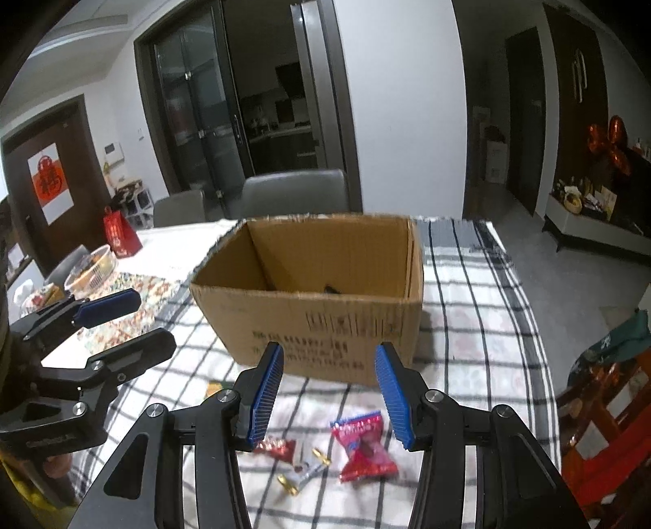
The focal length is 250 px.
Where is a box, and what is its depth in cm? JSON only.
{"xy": [328, 337], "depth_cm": 22.6}
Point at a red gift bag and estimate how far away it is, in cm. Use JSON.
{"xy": [123, 239], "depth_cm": 69.5}
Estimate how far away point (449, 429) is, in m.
0.060
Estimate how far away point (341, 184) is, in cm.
66.5
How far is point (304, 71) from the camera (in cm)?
115.1
